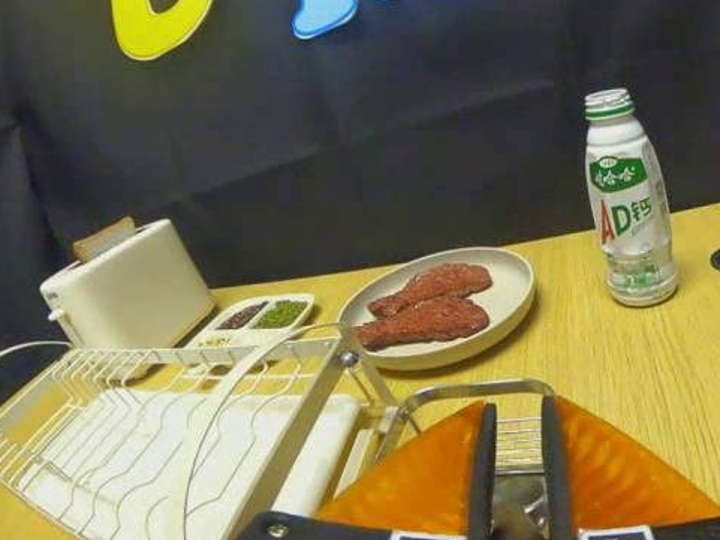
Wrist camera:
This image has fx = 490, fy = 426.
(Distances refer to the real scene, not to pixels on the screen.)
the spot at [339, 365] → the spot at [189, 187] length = 0.58 m.
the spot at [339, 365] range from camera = 0.31 m.
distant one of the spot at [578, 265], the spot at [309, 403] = The spot at [578, 265].
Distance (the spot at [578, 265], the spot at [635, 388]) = 0.22 m.
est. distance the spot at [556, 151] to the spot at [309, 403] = 0.42 m.
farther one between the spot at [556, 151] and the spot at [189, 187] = The spot at [189, 187].
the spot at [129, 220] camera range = 0.66 m.
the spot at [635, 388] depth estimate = 0.27 m.
